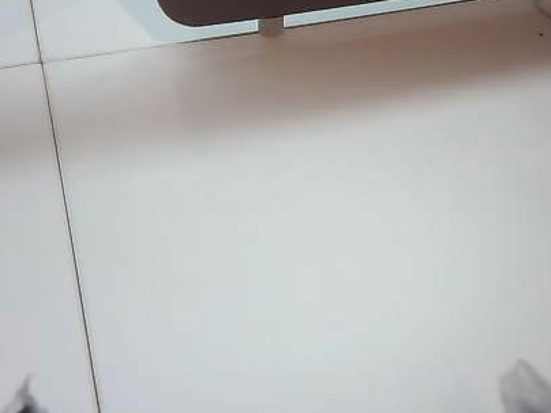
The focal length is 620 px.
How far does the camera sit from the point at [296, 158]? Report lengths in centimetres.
About 47.2 cm.
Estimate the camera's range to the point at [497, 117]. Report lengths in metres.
About 0.508 m.
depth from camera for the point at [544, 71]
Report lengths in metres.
About 0.551 m.
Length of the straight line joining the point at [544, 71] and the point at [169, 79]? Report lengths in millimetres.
About 339 mm.
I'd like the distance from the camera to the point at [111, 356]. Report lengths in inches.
About 14.4 in.
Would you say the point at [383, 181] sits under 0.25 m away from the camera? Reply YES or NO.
NO.
